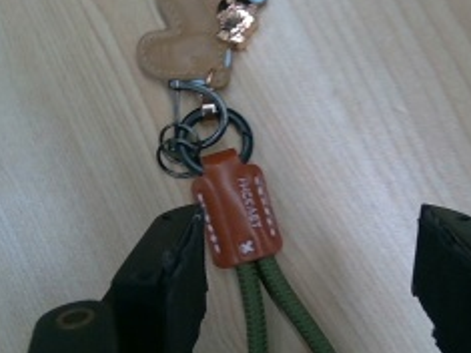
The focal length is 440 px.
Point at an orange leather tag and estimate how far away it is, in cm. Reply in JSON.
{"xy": [239, 213], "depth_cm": 14.8}
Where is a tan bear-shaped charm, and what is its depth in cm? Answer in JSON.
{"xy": [193, 17], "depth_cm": 16.2}
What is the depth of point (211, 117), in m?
0.16
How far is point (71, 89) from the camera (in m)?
0.16
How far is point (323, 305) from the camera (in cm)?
15.8
